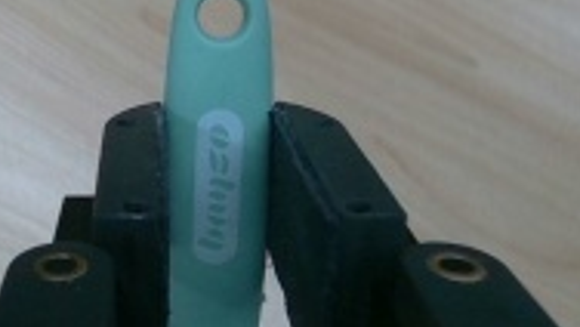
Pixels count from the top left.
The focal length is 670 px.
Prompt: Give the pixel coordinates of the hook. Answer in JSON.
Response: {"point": null}

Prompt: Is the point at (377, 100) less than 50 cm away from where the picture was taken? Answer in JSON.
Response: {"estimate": true}

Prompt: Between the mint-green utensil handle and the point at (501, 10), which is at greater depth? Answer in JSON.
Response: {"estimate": "point at (501, 10)"}

